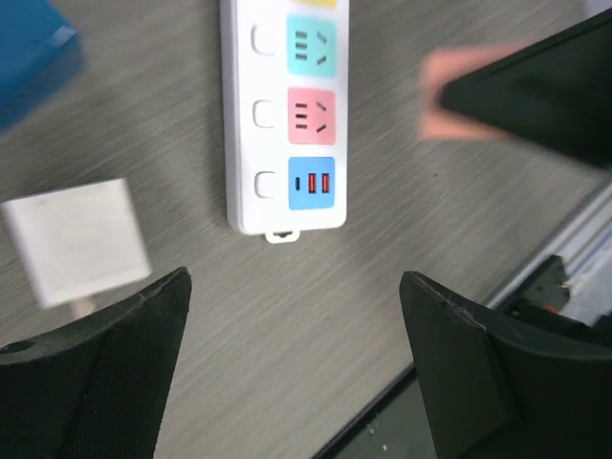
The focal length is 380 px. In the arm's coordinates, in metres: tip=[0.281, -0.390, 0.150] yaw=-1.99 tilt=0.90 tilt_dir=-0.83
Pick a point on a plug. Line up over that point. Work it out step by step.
Plug: pixel (311, 174)
Spot straight below the gripper: (218, 245)
Offset right in the picture ~ 0.055 m
Offset up in the picture ~ 0.049 m
Picture right, in the arm's axes = (cos(yaw), sin(yaw)) = (cos(-1.99), sin(-1.99)) = (-0.407, -0.913)
Picture up, in the arm's axes = (-sin(yaw), cos(yaw)) = (0.913, -0.407)
Move = offset right * picture right + offset up * picture up = 0.055 * (-0.407, -0.913) + 0.049 * (0.913, -0.407) = (0.022, -0.070) m
New position = tip + move = (0.281, -0.390) + (0.022, -0.070) = (0.303, -0.460) m
Length of the move = sqrt(0.022**2 + (-0.070)**2) = 0.073 m
Already lined up (within 0.02 m)? 0.073 >= 0.02, so no
